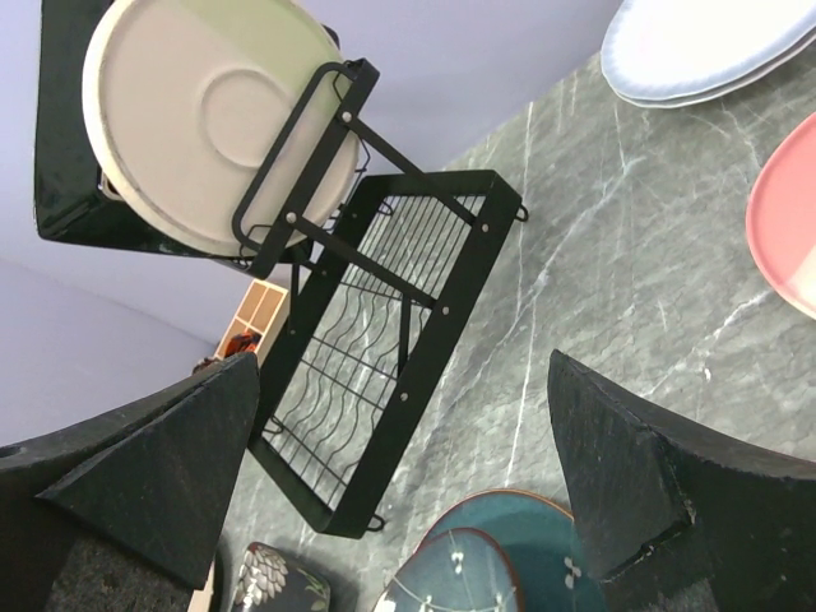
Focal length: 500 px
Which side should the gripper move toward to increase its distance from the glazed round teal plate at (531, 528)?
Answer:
left
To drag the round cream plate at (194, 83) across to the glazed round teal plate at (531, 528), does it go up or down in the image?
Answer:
down
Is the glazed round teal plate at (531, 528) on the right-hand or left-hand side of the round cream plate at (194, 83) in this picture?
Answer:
right
